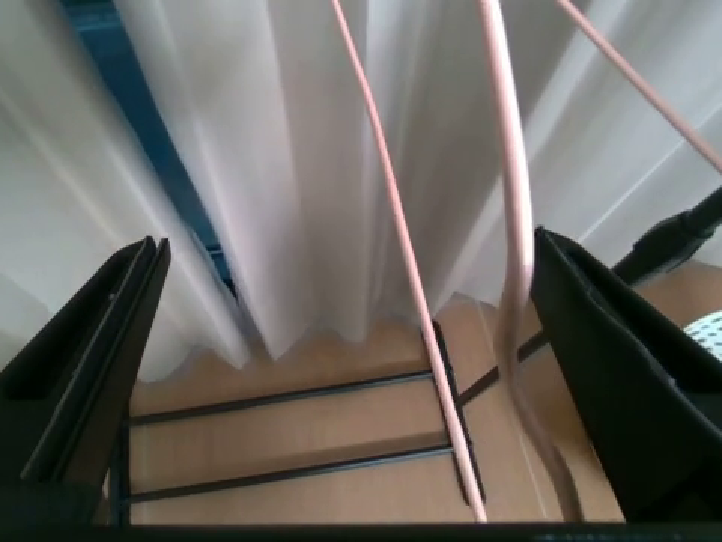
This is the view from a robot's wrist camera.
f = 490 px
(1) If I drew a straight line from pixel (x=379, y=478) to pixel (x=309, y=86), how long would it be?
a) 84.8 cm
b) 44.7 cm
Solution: a)
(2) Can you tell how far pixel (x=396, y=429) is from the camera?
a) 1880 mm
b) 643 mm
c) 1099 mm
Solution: c)
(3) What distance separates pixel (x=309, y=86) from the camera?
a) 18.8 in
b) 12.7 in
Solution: a)
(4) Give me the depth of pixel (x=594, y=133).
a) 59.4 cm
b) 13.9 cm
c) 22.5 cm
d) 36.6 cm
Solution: a)
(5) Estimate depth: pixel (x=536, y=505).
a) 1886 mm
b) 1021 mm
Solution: b)
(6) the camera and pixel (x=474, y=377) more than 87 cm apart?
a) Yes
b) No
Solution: a)
